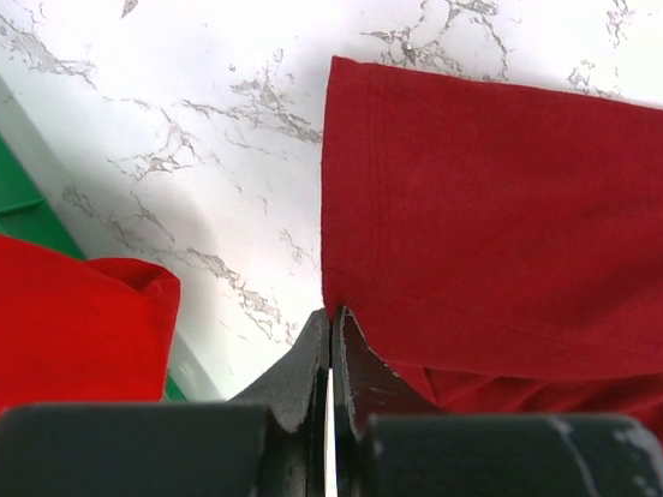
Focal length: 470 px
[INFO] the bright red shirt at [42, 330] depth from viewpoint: 0.208 meters
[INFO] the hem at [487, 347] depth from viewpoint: 0.230 meters
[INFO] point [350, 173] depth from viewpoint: 0.225 meters
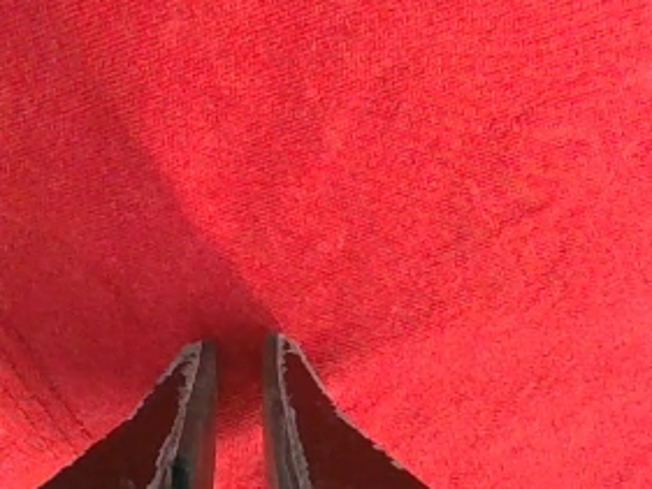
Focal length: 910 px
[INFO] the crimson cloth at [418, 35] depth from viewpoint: 0.131 meters
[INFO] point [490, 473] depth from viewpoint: 0.172 meters
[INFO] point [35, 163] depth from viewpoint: 0.131 meters
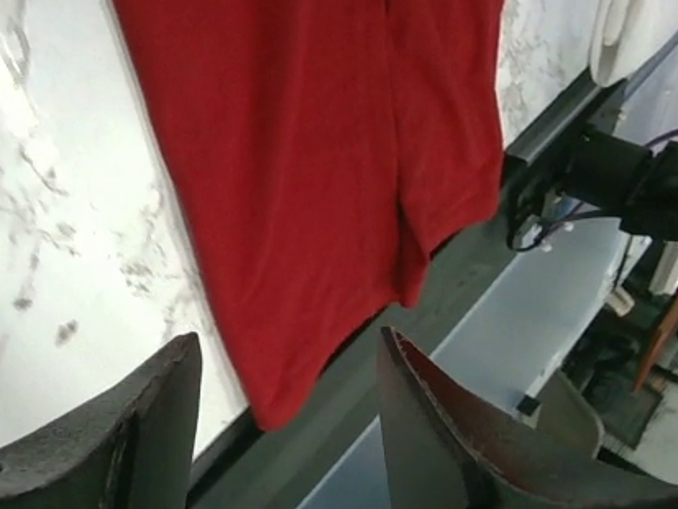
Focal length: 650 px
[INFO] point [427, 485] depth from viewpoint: 0.094 meters
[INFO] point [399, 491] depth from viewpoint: 0.117 meters
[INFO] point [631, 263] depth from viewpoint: 1.162 meters
